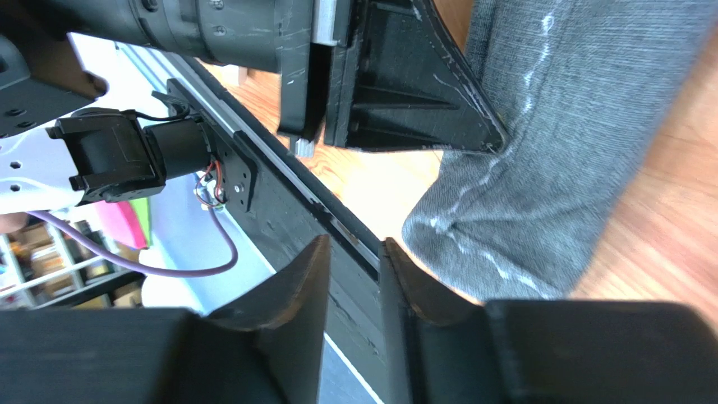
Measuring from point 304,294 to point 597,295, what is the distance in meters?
0.167

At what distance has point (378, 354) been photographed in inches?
12.97

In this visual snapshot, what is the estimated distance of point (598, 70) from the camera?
13.7cm

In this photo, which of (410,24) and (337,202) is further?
(337,202)

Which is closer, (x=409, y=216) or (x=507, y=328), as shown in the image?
(x=507, y=328)

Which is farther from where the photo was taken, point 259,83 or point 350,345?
point 350,345

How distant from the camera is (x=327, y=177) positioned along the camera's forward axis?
1.007ft

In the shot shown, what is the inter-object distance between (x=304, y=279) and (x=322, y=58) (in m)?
0.093

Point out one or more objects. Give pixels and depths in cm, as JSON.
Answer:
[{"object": "napkin", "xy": [548, 126], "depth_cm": 15.9}]

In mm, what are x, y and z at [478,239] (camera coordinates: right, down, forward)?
(67, 21, 195)

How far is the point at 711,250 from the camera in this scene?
14.4 centimetres

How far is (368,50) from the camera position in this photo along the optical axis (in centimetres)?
14.5

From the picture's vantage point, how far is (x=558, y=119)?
15.4cm

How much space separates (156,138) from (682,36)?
16.05 inches

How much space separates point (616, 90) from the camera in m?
0.135

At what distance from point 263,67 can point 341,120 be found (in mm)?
38

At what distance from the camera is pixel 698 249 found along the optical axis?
14.7 cm

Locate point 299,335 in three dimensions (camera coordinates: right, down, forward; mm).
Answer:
(-12, 29, 76)
